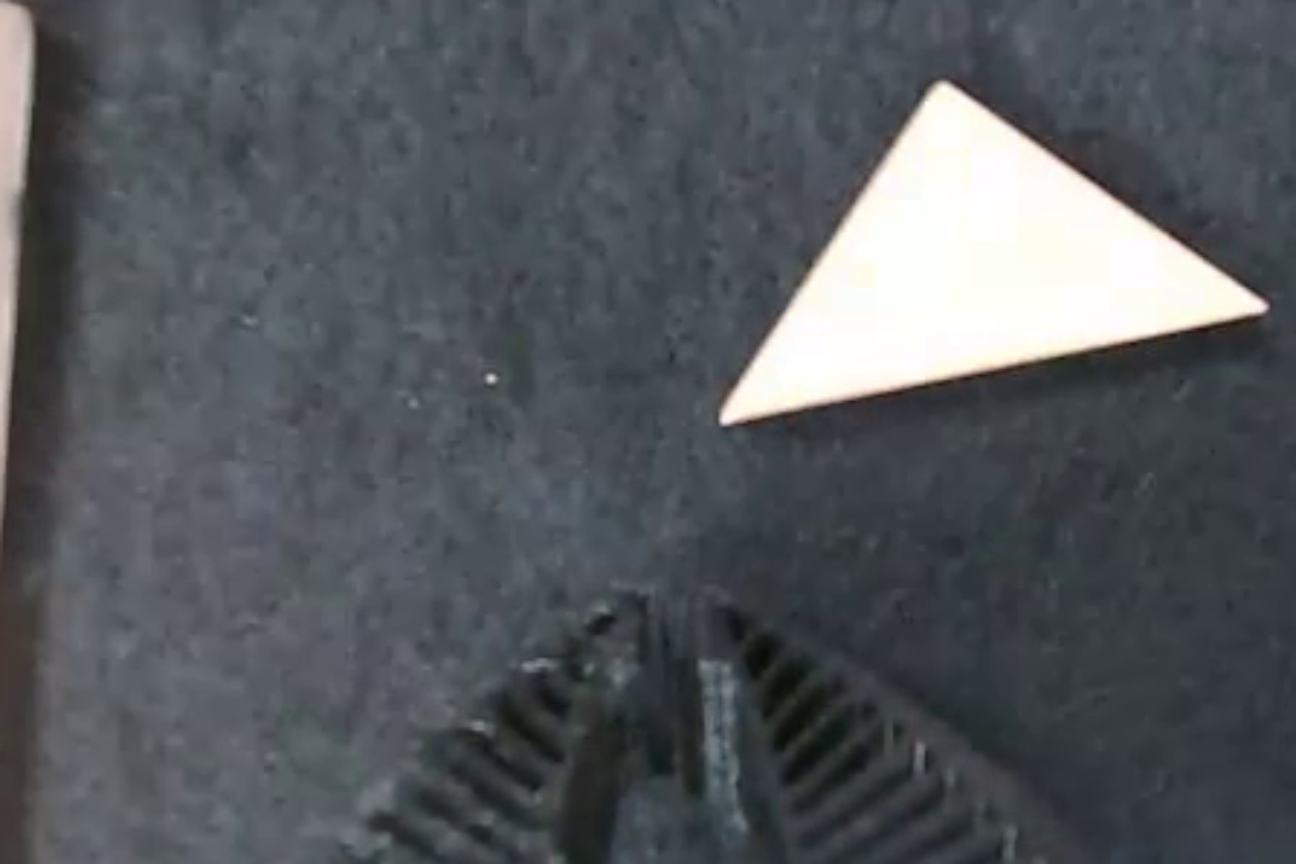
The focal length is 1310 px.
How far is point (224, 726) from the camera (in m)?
0.129
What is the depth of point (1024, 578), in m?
0.126
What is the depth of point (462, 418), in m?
0.124
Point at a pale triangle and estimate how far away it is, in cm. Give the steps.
Pixel: (984, 271)
Endpoints: (937, 86), (995, 367)
Size in the image = √((995 − 937)² + (367 − 86)²) = 287 px
True size ≈ 2.5 cm
Depth = focal length × true size / size in the image = 1310 × 2.5 / 287 = 11.4 cm
